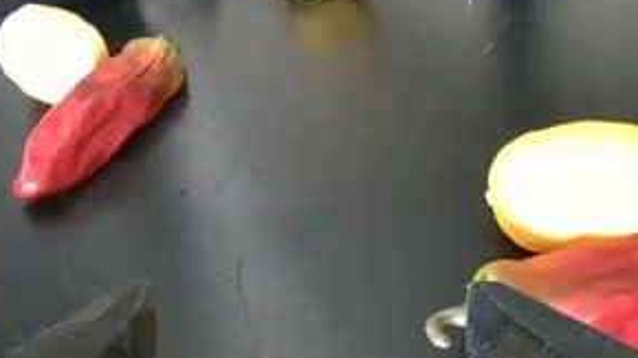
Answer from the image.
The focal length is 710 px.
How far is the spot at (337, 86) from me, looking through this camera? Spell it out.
sixteen inches
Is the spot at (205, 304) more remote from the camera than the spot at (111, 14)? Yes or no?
no
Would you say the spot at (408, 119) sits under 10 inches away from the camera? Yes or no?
no
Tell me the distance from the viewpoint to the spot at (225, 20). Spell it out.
nineteen inches
